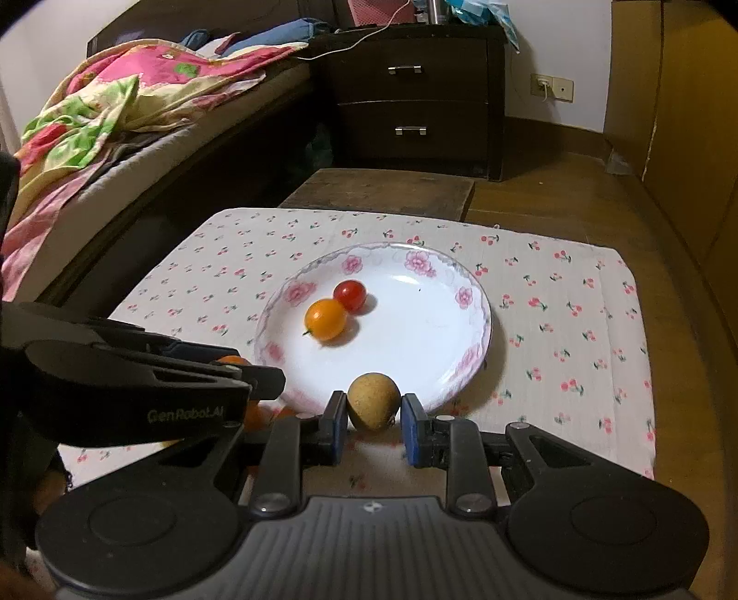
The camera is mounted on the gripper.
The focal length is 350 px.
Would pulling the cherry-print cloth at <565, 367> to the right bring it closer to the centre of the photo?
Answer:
No.
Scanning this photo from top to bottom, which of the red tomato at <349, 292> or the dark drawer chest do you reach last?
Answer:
The red tomato.
